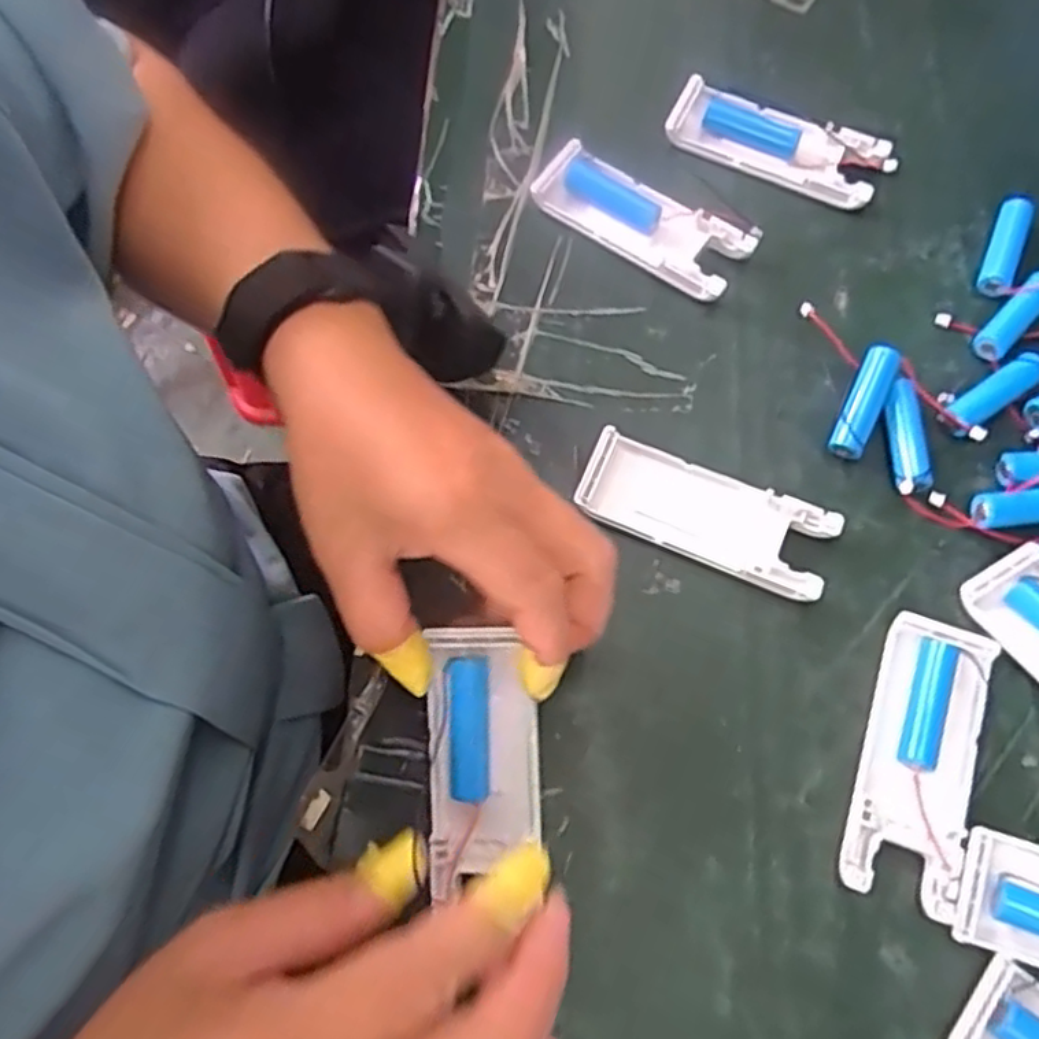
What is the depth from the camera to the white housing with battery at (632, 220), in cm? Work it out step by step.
Opposite edges: (531, 185), (727, 284)
Actual span across the line of sight ≈ 10.7 cm
Span in pixels = sqrt((727 - 531)^2 + (284 - 185)^2) = 220 px
Focal length ≈ 840 px
Depth = focal length * actual span / span in pixels = 840 * 10.7 / 220 = 40.9 cm
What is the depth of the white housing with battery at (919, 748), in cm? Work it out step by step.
Opposite edges: (913, 613), (865, 894)
Actual span across the line of sight ≈ 10.8 cm
Span in pixels = sqrt((913 - 865)^2 + (894 - 613)^2) = 285 px
Depth = focal length * actual span / span in pixels = 840 * 10.8 / 285 = 31.8 cm
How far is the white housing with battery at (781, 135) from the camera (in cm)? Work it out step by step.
Opposite edges: (677, 97), (895, 171)
Actual span across the line of sight ≈ 11.6 cm
Span in pixels = sqrt((895 - 677)^2 + (171 - 97)^2) = 230 px
Depth = focal length * actual span / span in pixels = 840 * 11.6 / 230 = 42.4 cm
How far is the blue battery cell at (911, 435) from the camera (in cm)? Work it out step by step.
Opposite edges: (897, 378), (917, 493)
Actual span across the line of sight ≈ 5.0 cm
Span in pixels = sqrt((917 - 897)^2 + (493 - 378)^2) = 117 px
Depth = focal length * actual span / span in pixels = 840 * 5.0 / 117 = 35.9 cm
